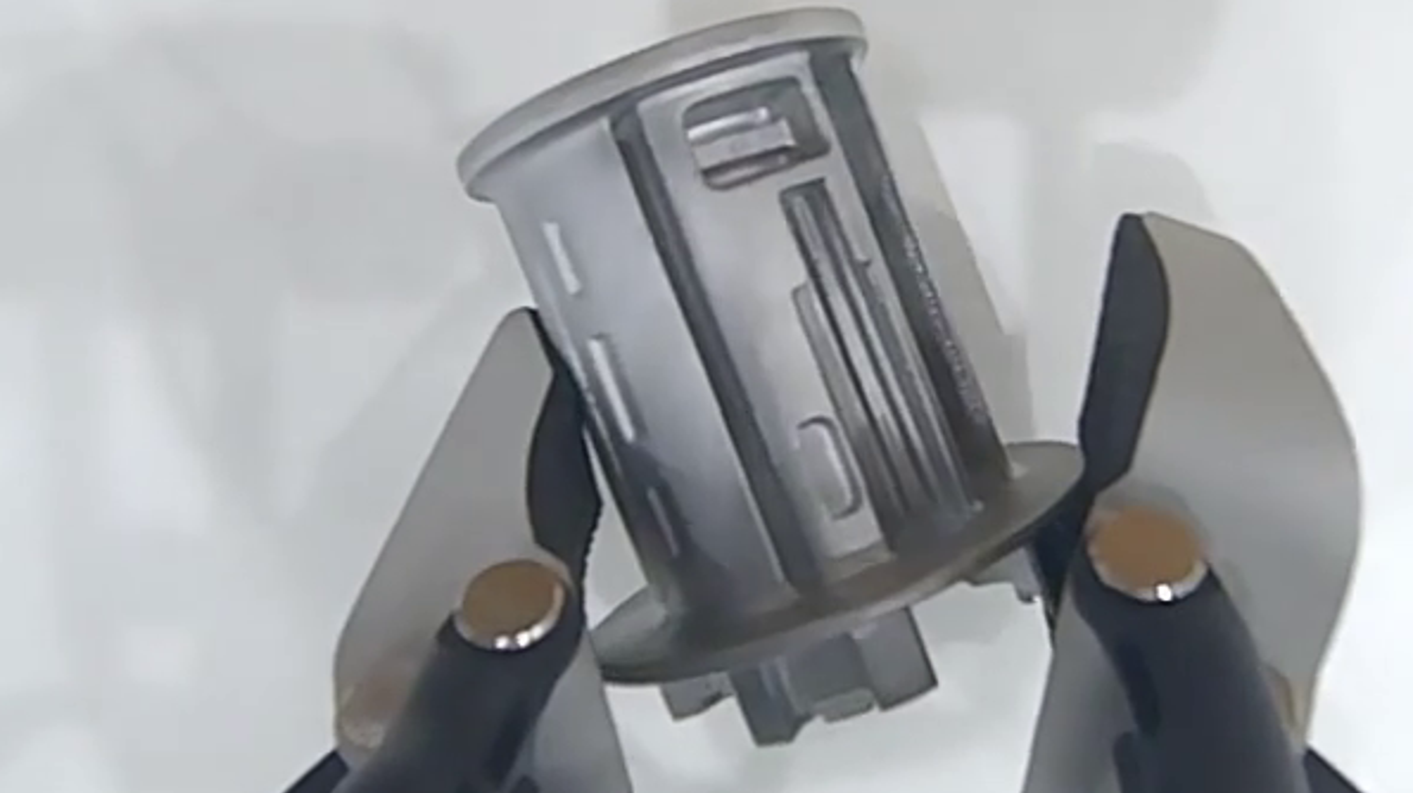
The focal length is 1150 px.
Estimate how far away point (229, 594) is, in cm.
16.7
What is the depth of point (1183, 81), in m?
0.148
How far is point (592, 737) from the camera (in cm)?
8.9
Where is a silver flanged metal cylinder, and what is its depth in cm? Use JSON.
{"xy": [799, 445], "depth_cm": 10.5}
